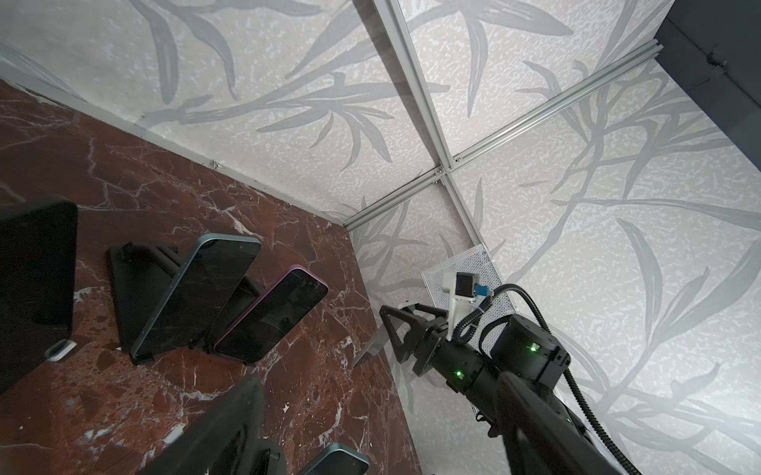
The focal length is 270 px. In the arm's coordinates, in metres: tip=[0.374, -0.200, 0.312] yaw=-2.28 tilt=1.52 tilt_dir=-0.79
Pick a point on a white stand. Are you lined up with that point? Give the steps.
White stand: pixel (62, 349)
Spot straight below the gripper: below the image
Gap right in the image ~ -0.059 m
Gap up in the image ~ 0.093 m
Image right, in the arm's axes = (cos(yaw), sin(yaw)) = (cos(-2.28), sin(-2.28)) = (-0.651, -0.759)
Image up, in the arm's axes = (-sin(yaw), cos(yaw)) = (0.759, -0.651)
Move = gap right * image right + gap up * image up = -0.059 * (-0.651, -0.759) + 0.093 * (0.759, -0.651) = (0.109, -0.016) m
Target = tip + move = (0.374, -0.200) + (0.109, -0.016) = (0.483, -0.216) m
Distance to move = sqrt(0.109**2 + (-0.016)**2) = 0.110 m
Lined up (within 0.02 m)? 0.110 >= 0.02, so no
